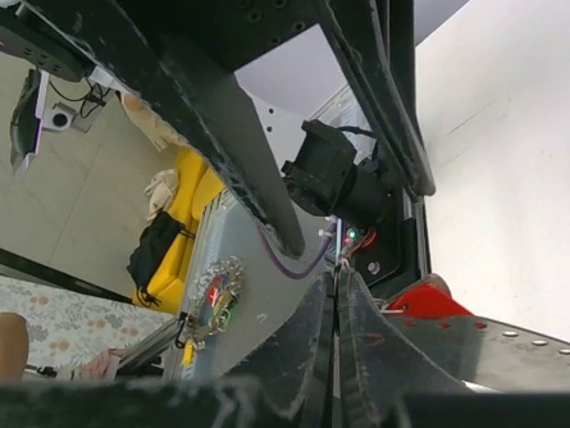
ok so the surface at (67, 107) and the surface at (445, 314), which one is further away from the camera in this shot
surface at (67, 107)

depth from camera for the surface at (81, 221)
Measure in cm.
284.7

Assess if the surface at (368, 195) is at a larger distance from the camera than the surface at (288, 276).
no

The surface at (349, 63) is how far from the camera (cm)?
14.9

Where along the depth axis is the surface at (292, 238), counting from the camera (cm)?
17.6

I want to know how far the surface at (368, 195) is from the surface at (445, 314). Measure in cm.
47.4

